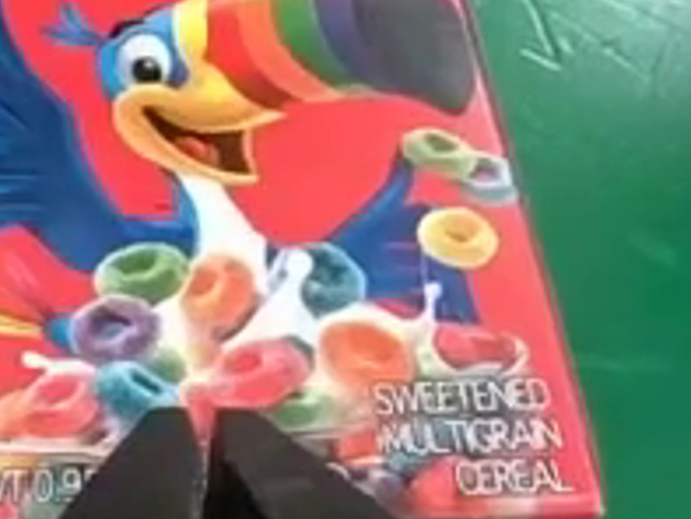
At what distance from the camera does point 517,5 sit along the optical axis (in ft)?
0.78

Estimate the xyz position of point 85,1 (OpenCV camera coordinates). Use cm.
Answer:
(-3.4, -3.4, 14.8)

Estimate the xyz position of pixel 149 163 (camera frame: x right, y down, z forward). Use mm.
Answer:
(-23, -11, 134)

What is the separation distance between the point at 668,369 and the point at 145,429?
0.11 meters

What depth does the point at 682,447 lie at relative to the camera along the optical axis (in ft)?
0.58

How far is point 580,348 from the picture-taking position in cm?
18.7

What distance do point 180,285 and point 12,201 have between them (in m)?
0.02

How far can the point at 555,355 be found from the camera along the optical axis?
127 millimetres

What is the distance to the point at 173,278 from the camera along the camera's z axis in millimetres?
126

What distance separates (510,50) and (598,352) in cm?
6.8

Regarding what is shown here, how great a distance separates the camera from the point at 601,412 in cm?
18.0

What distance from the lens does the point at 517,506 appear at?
11.6 cm

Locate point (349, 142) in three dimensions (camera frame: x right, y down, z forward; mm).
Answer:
(0, -14, 141)

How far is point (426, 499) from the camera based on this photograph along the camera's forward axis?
0.380 feet

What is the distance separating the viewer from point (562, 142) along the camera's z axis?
0.21 m
